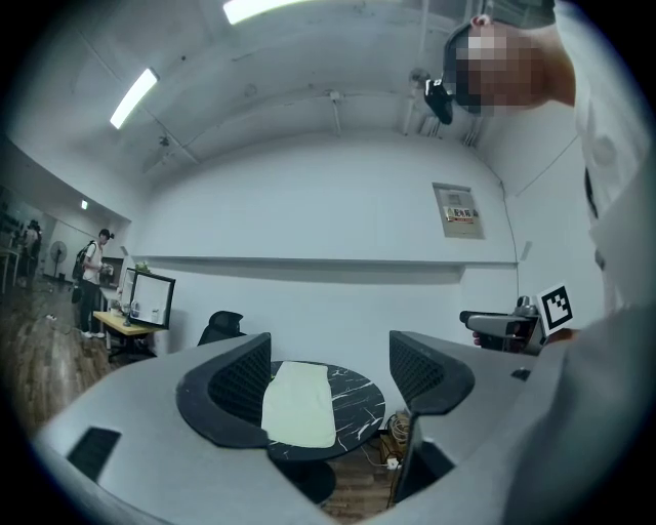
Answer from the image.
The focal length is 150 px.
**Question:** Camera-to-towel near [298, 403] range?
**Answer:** 0.50 metres

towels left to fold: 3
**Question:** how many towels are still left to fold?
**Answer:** 3 towels

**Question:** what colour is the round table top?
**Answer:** black with white streaks

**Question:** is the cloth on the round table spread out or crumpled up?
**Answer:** spread out flat

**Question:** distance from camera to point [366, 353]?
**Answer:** 1.05 metres

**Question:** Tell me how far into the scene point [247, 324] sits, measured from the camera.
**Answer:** 1.25 metres

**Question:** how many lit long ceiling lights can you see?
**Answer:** there are two lit long ceiling lights.

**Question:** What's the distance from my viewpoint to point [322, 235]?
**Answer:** 1.18 metres

